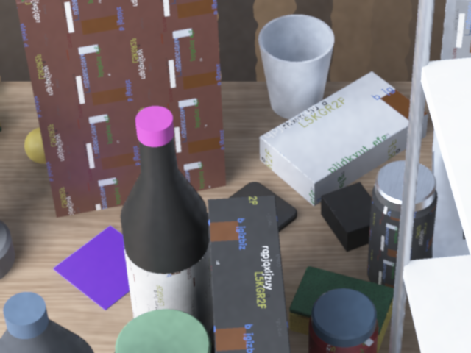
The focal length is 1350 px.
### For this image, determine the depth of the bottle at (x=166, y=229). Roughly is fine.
around 4 ft

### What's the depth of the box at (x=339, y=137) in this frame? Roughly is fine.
around 5 ft

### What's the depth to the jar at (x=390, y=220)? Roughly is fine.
around 4 ft

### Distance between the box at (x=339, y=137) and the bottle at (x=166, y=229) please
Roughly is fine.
around 1 ft

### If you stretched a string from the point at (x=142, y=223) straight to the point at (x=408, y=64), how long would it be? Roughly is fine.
around 3 ft

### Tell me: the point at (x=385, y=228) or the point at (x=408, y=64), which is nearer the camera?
the point at (x=385, y=228)

